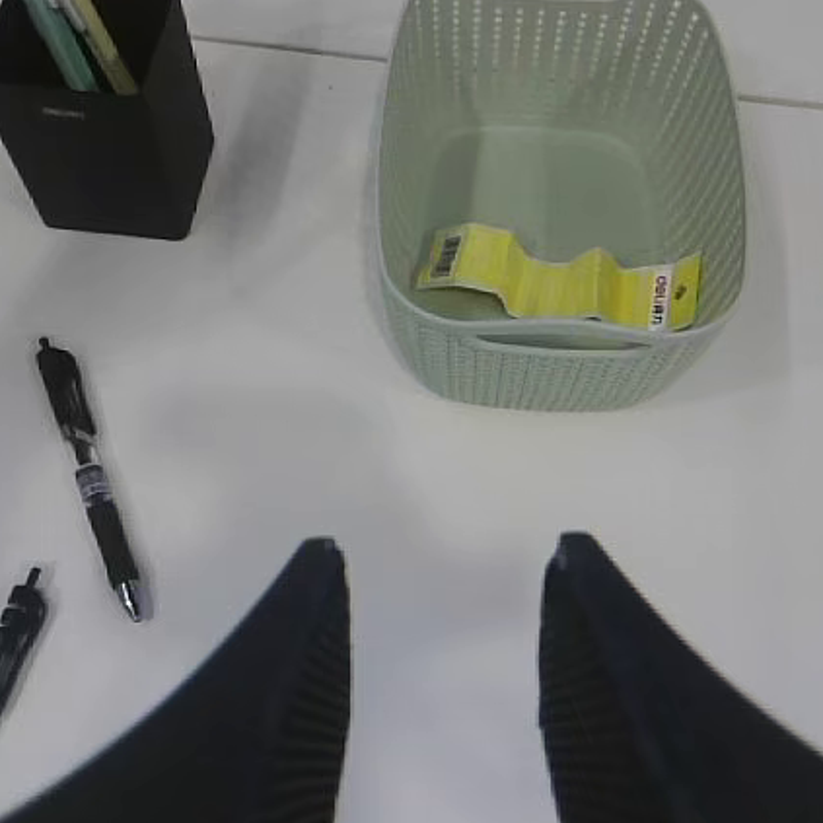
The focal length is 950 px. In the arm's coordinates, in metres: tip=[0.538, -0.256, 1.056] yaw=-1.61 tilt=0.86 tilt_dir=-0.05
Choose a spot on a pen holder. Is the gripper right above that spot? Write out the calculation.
Pen holder: pixel (109, 162)
Going straight down, the gripper lands at: (423, 726)
Error right in the image ≈ -0.145 m
Error up in the image ≈ 0.244 m
Image right, in the arm's axes = (cos(yaw), sin(yaw)) = (cos(-1.61), sin(-1.61)) = (-0.039, -0.999)
Image up, in the arm's axes = (-sin(yaw), cos(yaw)) = (0.999, -0.039)
Move = error right * image right + error up * image up = -0.145 * (-0.039, -0.999) + 0.244 * (0.999, -0.039) = (0.249, 0.135) m
Target = tip + move = (0.538, -0.256) + (0.249, 0.135) = (0.787, -0.121) m
Length of the move = sqrt(0.249^2 + 0.135^2) = 0.283 m
Lined up (within 0.02 m)? 0.283 >= 0.02, so no
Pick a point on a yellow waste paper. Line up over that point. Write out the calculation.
Yellow waste paper: pixel (473, 255)
Going straight down, the gripper lands at: (423, 726)
Error right in the image ≈ 0.025 m
Error up in the image ≈ 0.213 m
Image right, in the arm's axes = (cos(yaw), sin(yaw)) = (cos(-1.61), sin(-1.61)) = (-0.039, -0.999)
Image up, in the arm's axes = (-sin(yaw), cos(yaw)) = (0.999, -0.039)
Move = error right * image right + error up * image up = 0.025 * (-0.039, -0.999) + 0.213 * (0.999, -0.039) = (0.212, -0.033) m
Target = tip + move = (0.538, -0.256) + (0.212, -0.033) = (0.750, -0.289) m
Length of the move = sqrt(0.212^2 + (-0.033)^2) = 0.215 m
Lined up before moving (within 0.02 m)? 0.215 >= 0.02, so no
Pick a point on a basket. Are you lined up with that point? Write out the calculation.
Basket: pixel (569, 123)
Going straight down, the gripper lands at: (423, 726)
Error right in the image ≈ 0.082 m
Error up in the image ≈ 0.313 m
Image right, in the arm's axes = (cos(yaw), sin(yaw)) = (cos(-1.61), sin(-1.61)) = (-0.039, -0.999)
Image up, in the arm's axes = (-sin(yaw), cos(yaw)) = (0.999, -0.039)
Move = error right * image right + error up * image up = 0.082 * (-0.039, -0.999) + 0.313 * (0.999, -0.039) = (0.309, -0.094) m
Target = tip + move = (0.538, -0.256) + (0.309, -0.094) = (0.847, -0.350) m
Length of the move = sqrt(0.309^2 + (-0.094)^2) = 0.323 m
Lined up (within 0.02 m)? 0.323 >= 0.02, so no
